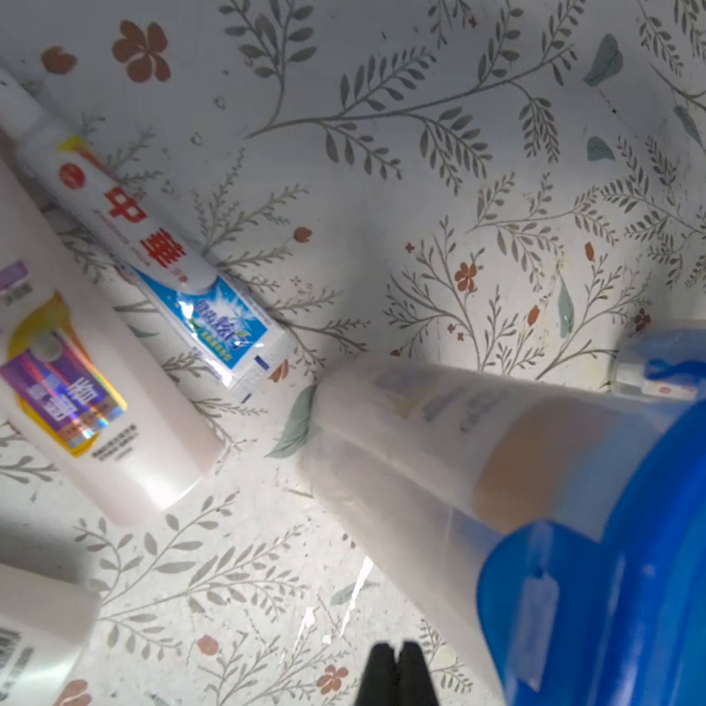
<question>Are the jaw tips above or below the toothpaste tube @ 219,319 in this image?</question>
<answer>Below</answer>
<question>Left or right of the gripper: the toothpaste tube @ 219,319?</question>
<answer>Left</answer>
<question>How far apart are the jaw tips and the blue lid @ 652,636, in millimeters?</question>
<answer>~48 millimeters</answer>
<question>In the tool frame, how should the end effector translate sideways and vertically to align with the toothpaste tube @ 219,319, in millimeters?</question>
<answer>Left 57 millimeters, then up 33 millimeters</answer>
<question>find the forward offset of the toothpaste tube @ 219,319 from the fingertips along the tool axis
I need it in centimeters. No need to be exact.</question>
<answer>~10 centimeters</answer>
